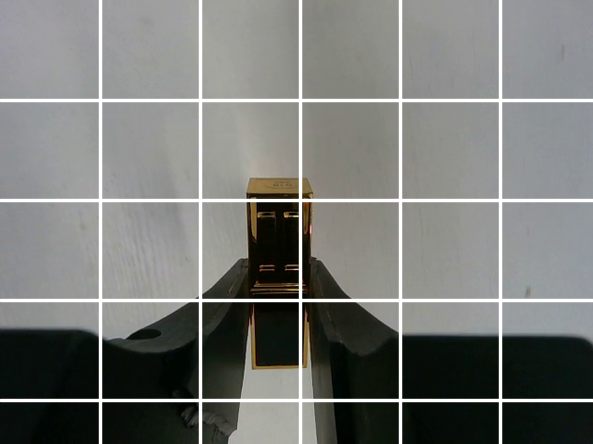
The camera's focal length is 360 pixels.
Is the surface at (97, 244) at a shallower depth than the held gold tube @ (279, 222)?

No

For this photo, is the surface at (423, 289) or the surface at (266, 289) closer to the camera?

The surface at (266, 289)

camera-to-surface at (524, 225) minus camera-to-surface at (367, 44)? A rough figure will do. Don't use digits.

Five centimetres

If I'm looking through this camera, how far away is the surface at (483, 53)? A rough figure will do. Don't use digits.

Twenty-nine centimetres

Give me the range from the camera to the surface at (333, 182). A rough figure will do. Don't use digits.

Twenty-eight centimetres

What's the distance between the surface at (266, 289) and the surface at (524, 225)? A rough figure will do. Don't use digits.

Twenty-eight centimetres

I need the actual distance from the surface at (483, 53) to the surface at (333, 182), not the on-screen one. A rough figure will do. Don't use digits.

Sixteen centimetres

